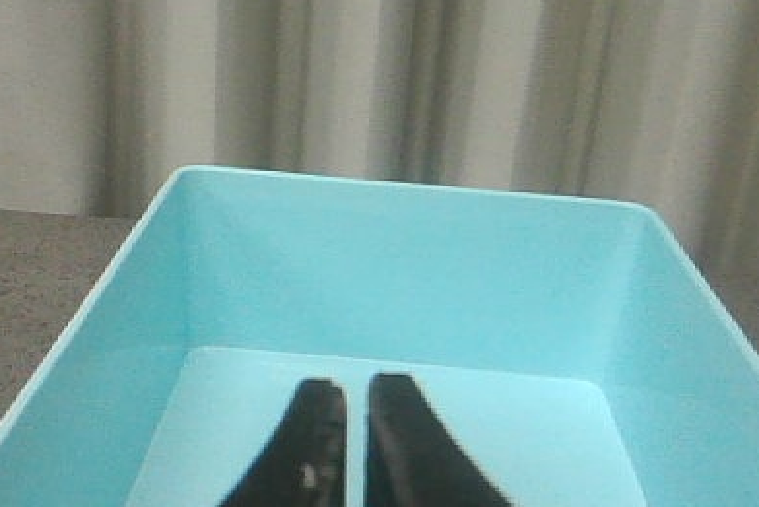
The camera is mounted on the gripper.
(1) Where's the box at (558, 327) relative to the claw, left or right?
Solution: Looks like right.
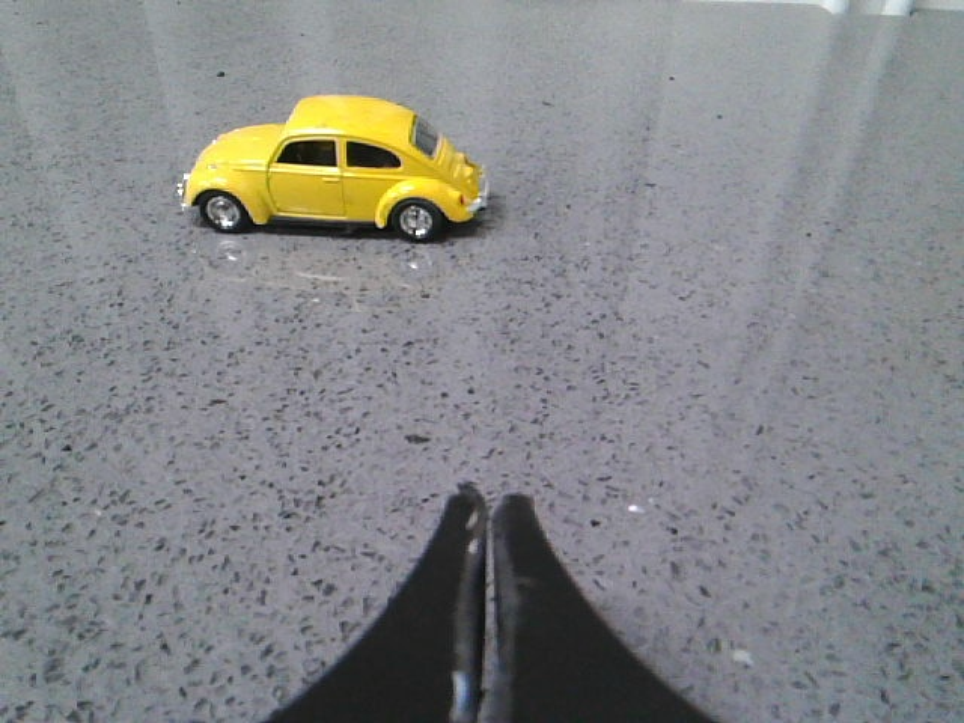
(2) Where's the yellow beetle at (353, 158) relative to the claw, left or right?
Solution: Looks like left.
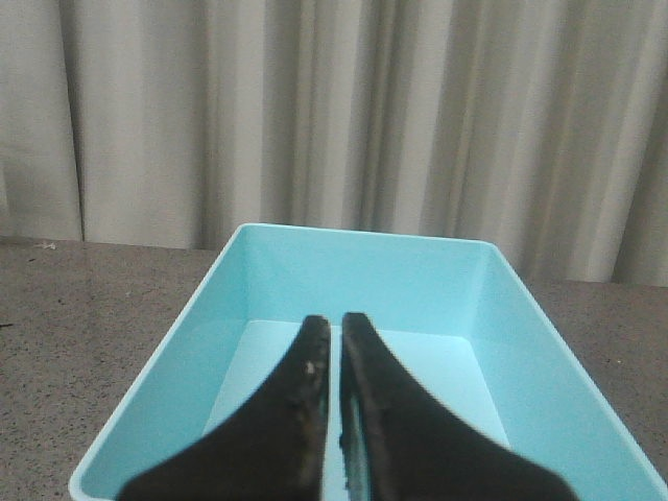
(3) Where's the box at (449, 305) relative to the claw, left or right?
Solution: Looks like right.
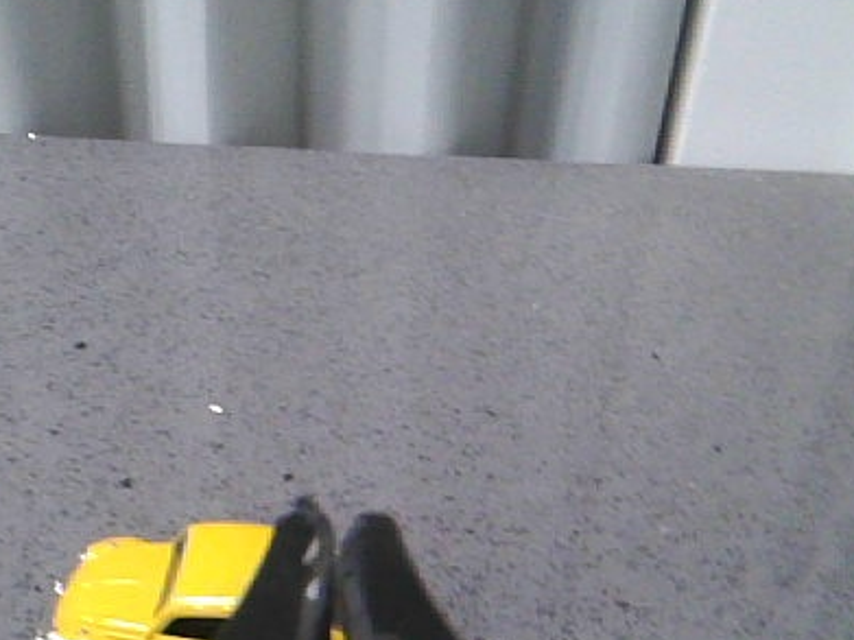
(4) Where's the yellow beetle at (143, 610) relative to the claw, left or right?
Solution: Looks like left.
